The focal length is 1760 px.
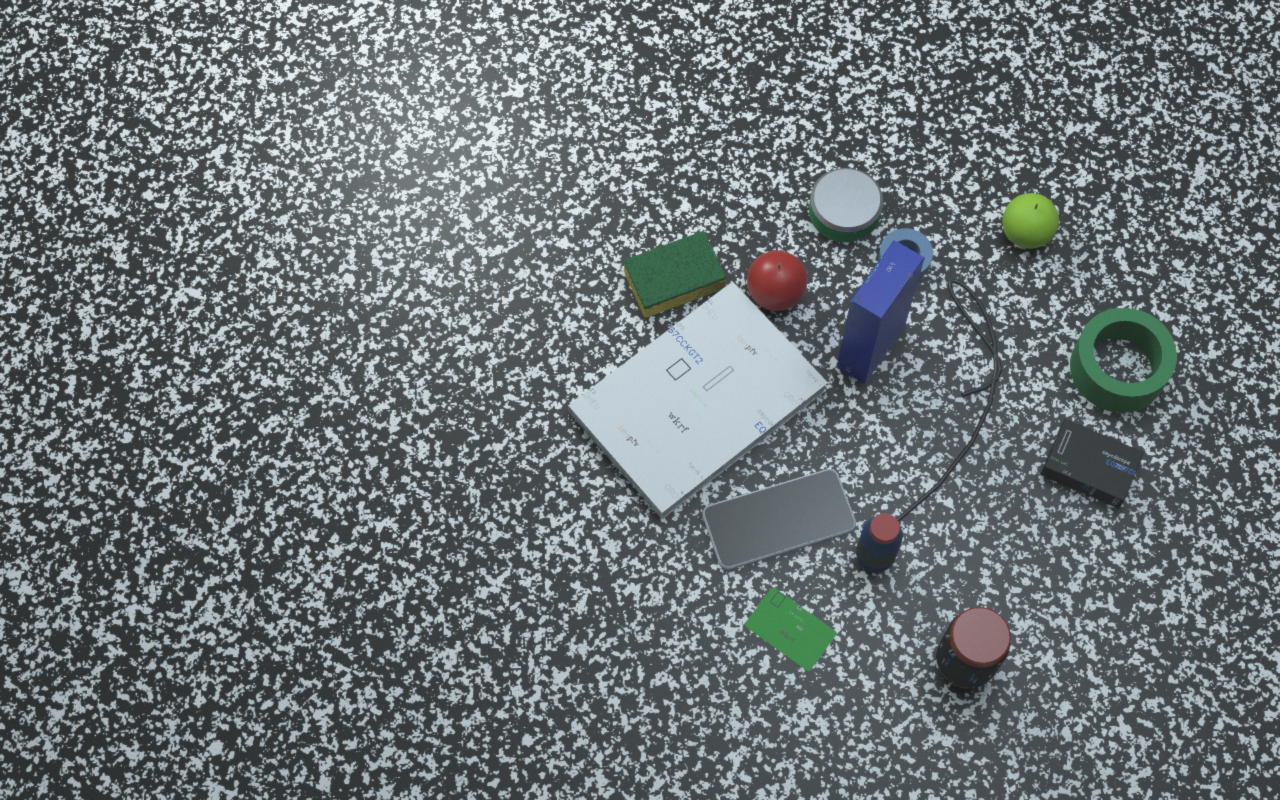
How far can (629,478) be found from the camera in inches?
77.23

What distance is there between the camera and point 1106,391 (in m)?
1.947

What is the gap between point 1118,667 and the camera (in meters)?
1.873

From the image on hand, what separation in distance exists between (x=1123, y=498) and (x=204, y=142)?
1.158m

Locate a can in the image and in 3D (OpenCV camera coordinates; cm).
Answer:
[845, 205], at (23.9, -22.7, 205.4)

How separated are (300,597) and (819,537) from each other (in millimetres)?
569

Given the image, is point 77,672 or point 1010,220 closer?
point 77,672

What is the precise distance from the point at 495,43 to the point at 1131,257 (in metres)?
0.813

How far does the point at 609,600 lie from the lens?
1.911 meters

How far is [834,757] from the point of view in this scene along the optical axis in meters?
1.842

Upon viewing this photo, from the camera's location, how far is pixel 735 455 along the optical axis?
1950 millimetres

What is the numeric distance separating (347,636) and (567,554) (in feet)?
0.830

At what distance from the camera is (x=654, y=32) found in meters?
2.192

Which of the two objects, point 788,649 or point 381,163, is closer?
point 788,649

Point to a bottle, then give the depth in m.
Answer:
(879, 543), 1.850 m

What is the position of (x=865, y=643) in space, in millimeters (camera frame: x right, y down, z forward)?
(242, 261, 1888)

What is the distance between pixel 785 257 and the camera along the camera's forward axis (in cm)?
200.0

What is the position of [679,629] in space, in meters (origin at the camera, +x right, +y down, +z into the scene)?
(0.043, 0.247, 1.898)

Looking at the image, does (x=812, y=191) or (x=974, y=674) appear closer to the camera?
(x=974, y=674)
